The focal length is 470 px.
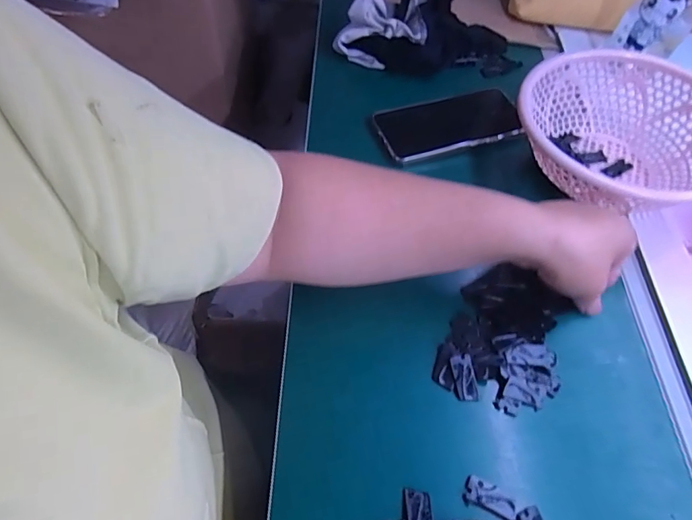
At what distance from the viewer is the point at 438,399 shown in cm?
35.4

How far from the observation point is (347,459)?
12.95 inches

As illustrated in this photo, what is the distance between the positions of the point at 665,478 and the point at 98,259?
0.393 m

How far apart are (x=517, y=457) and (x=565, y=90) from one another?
1.247ft

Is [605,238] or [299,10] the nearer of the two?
[605,238]

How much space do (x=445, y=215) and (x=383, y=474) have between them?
0.601 ft

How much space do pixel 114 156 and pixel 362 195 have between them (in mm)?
172

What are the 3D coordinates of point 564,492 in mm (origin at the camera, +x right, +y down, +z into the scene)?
(152, 162, 327)

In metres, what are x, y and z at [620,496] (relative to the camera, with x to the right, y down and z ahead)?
(0.192, 0.165, 0.328)

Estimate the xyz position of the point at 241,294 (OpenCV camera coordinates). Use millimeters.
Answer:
(-163, 53, 733)

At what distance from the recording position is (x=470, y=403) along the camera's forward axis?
35.4 centimetres

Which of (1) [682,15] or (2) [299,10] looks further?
(2) [299,10]

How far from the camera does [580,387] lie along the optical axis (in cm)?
36.8

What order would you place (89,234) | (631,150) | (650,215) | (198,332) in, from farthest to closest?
1. (198,332)
2. (631,150)
3. (650,215)
4. (89,234)

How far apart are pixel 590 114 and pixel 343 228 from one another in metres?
0.359

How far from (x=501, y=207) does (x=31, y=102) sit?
26.7 centimetres

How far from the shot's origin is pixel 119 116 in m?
0.184

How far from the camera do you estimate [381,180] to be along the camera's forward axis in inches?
12.69

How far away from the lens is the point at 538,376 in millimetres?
366

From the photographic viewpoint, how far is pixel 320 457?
329 millimetres

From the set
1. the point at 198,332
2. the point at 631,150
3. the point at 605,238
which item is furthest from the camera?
the point at 198,332

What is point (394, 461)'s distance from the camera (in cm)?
32.9

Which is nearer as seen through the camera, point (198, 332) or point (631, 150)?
point (631, 150)
